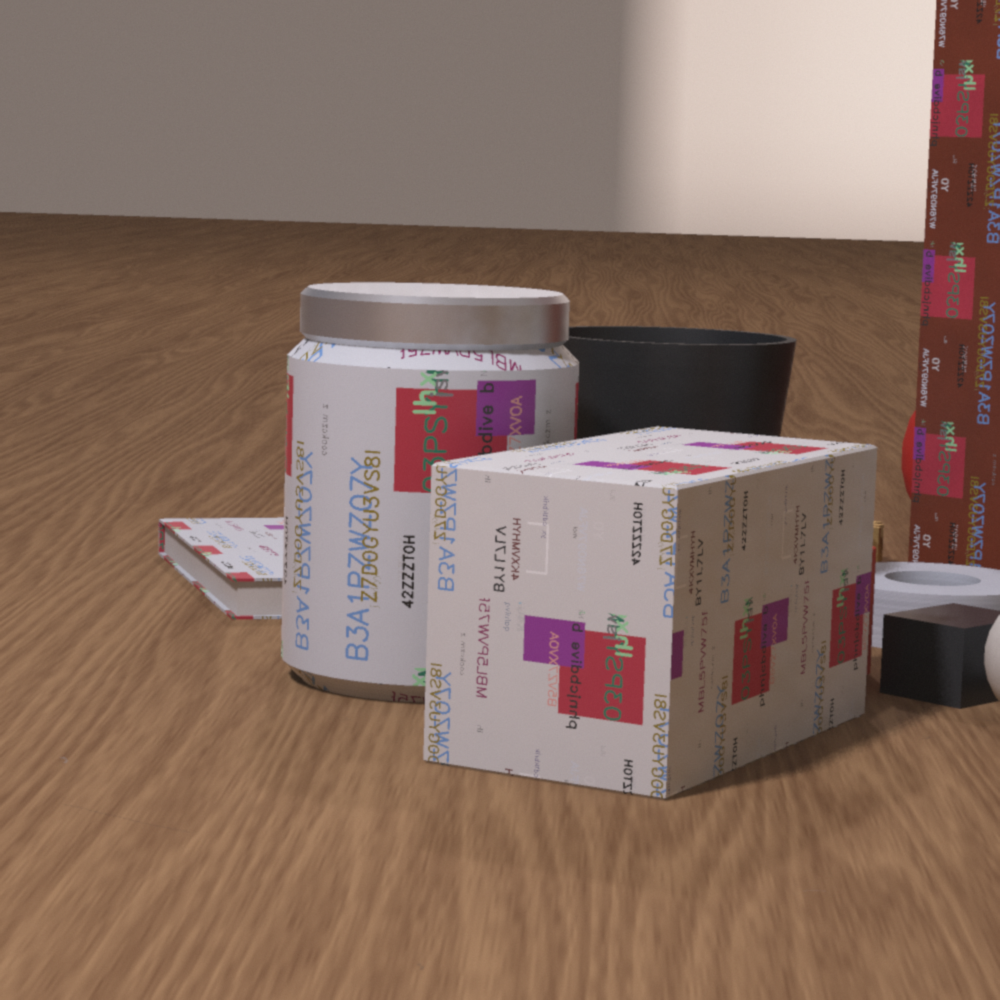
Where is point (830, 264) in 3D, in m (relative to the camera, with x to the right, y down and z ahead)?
(0.491, -0.350, 4.093)

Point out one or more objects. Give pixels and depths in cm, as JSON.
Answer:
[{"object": "box", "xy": [646, 605], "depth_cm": 67.1}, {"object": "jar", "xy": [379, 446], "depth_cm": 77.1}]

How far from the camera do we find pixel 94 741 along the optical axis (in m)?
0.72

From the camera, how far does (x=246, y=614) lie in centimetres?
91.2

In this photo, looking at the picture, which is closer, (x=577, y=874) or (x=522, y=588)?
(x=577, y=874)

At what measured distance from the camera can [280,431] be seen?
1502mm

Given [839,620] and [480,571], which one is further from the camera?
[839,620]

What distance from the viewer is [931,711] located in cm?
79.4

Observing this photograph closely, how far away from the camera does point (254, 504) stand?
1198 millimetres

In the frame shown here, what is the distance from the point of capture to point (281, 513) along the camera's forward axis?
1172mm

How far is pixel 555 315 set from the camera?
31.04 inches

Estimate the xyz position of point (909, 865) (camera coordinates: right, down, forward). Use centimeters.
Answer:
(9.2, 8.2, 62.0)

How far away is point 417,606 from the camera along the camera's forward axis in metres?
0.77

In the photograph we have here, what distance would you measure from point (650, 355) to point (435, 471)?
0.17 meters

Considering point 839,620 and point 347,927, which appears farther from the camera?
point 839,620

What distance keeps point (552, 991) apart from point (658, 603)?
6.59 inches

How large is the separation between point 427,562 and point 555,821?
0.14m

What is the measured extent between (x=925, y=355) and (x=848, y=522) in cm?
29.0
